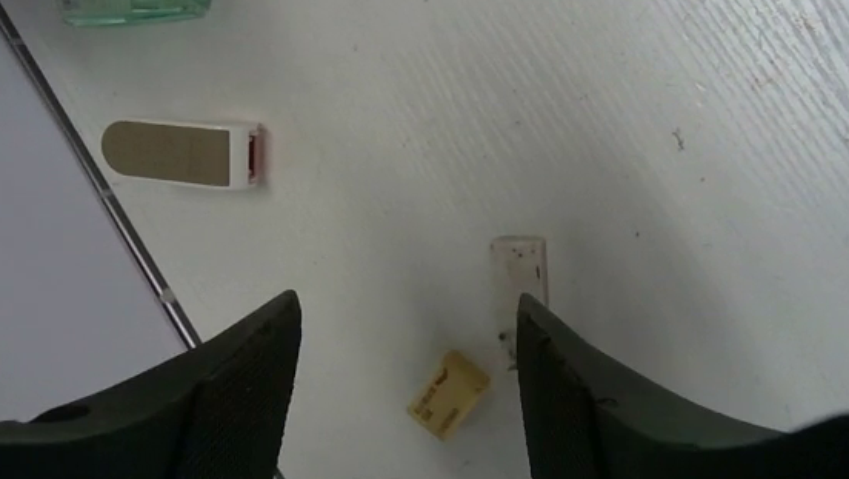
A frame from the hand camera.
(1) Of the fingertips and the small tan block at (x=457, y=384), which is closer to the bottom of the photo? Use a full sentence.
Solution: The small tan block at (x=457, y=384) is nearer the bottom of the photo than the fingertips.
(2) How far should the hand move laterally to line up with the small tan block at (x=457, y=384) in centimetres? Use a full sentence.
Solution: Measured left/right from the fingertips, the small tan block at (x=457, y=384) sits 1.6 cm to the right.
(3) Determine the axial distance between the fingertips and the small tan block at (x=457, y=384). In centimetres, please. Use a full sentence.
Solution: Along the gripper's pointing direction, the small tan block at (x=457, y=384) lies ahead of the fingertips by 3.0 cm.
